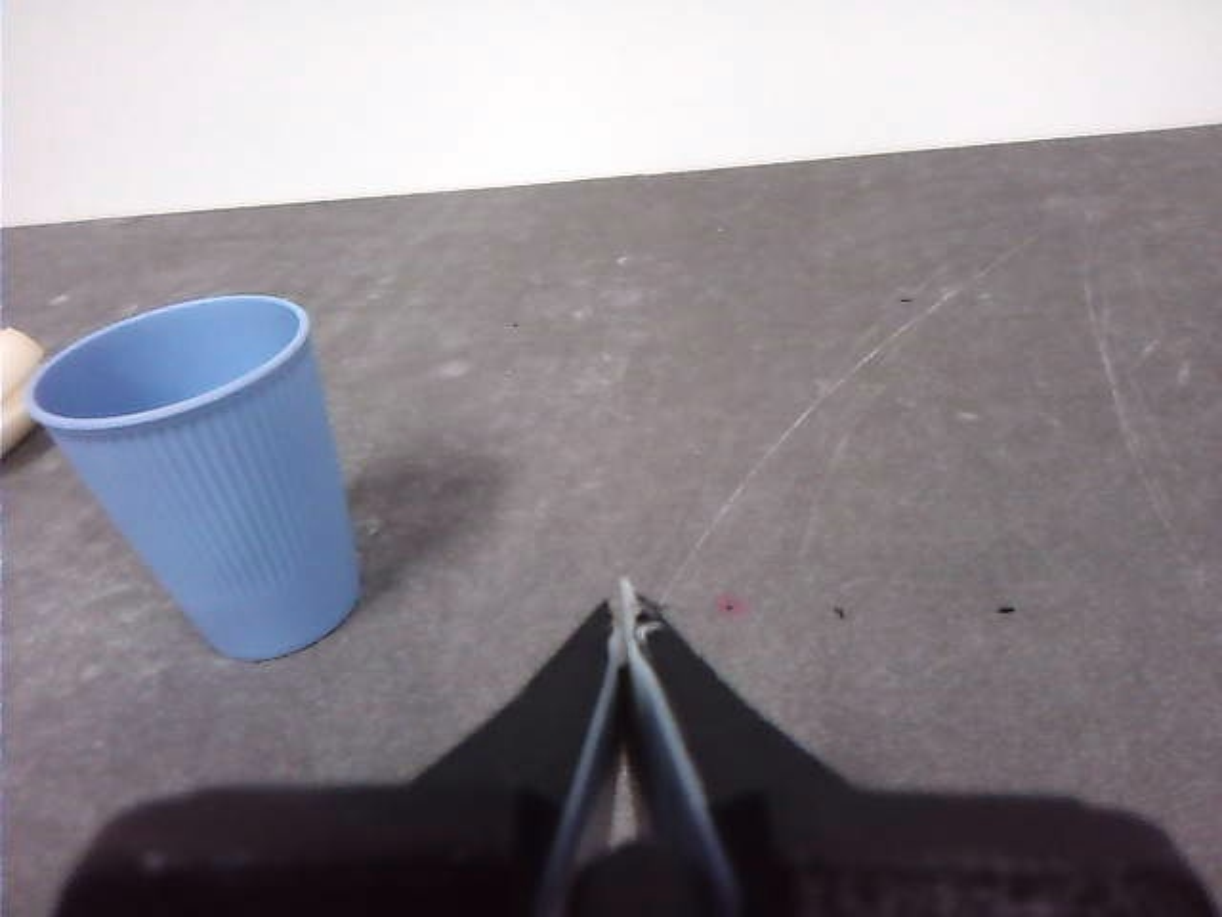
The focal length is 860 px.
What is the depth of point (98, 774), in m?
0.267
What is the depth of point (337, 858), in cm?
5.2
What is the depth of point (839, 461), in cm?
35.5
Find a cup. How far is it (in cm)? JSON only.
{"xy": [201, 467], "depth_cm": 24.7}
